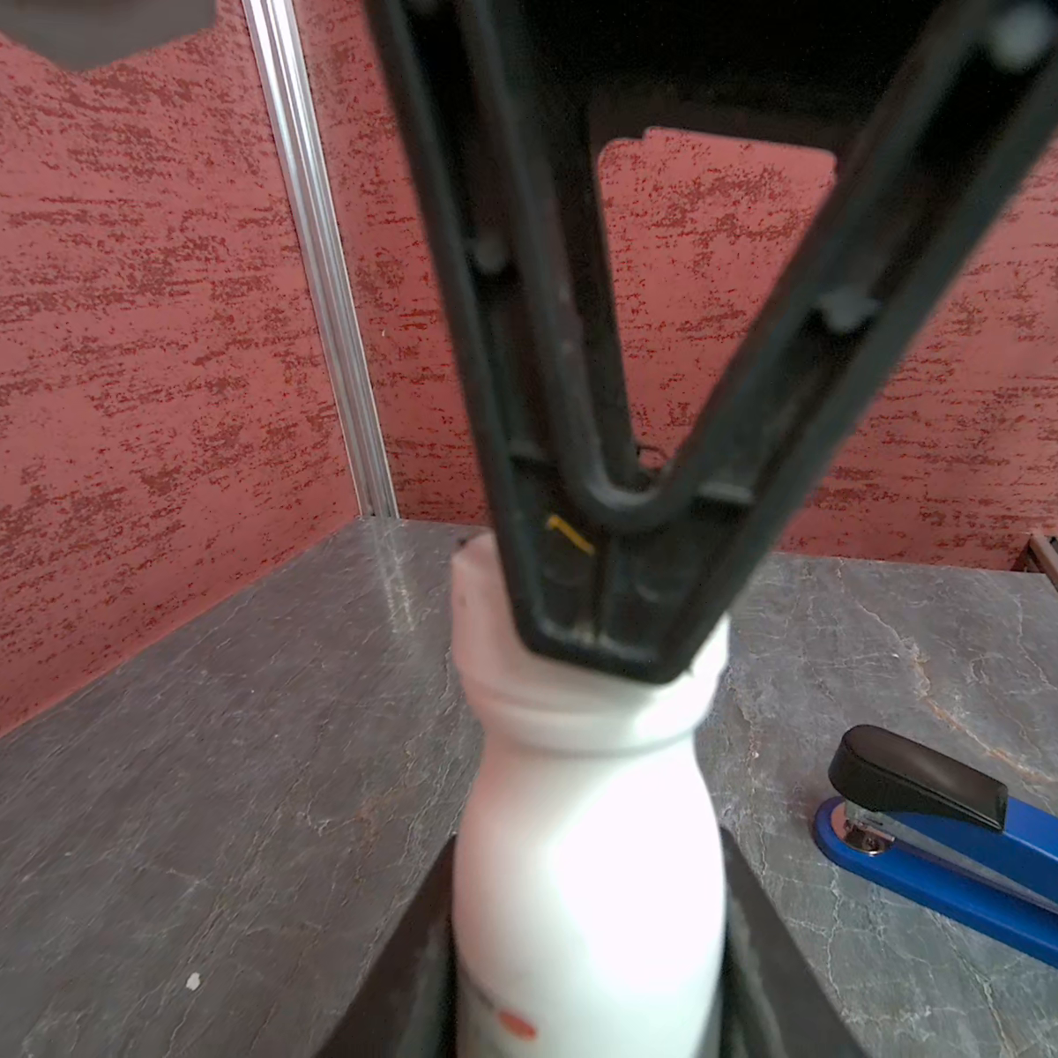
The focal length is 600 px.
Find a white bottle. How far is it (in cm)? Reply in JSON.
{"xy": [584, 851], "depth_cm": 6.3}
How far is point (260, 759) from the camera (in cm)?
37.7
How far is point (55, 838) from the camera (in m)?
0.334
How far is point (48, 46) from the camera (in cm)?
9.1
